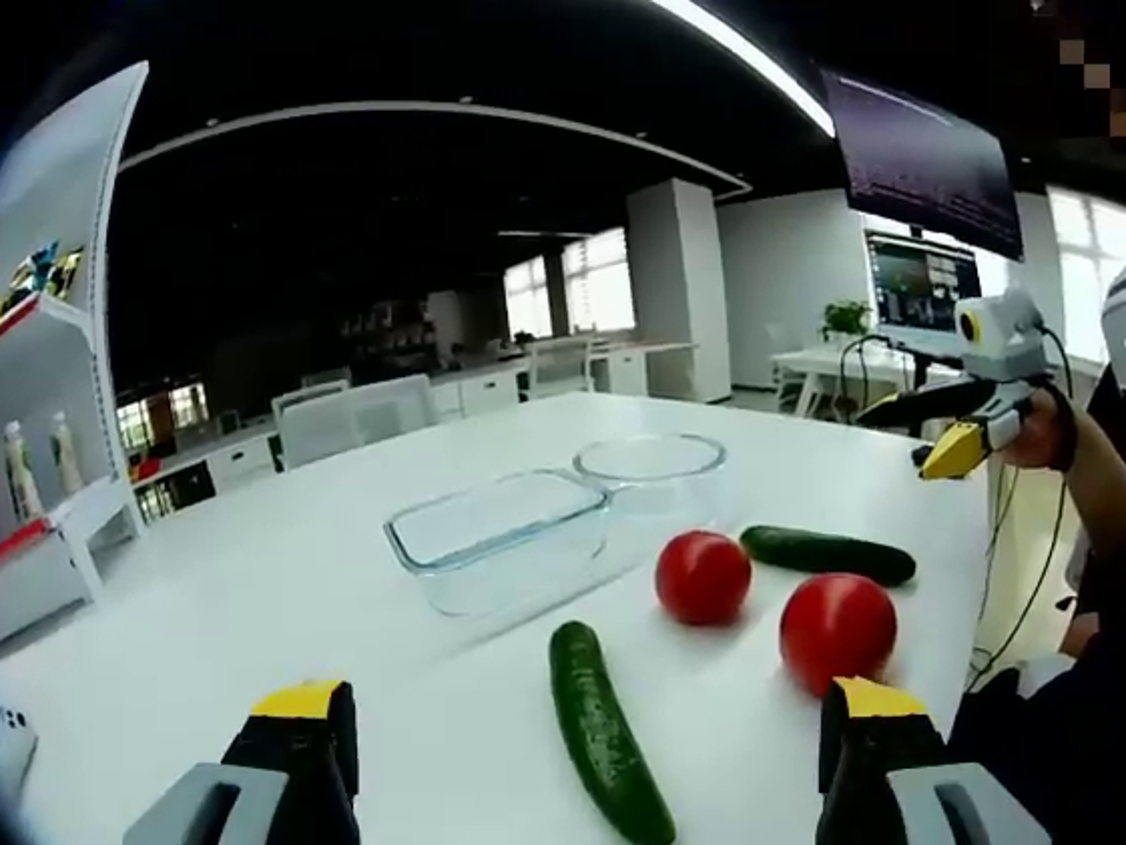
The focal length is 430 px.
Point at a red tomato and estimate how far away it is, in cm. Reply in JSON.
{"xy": [703, 567], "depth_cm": 26.8}
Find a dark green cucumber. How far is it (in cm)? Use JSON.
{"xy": [605, 753], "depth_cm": 16.2}
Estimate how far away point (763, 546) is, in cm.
33.7
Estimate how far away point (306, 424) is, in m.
0.975
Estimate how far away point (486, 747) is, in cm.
20.1
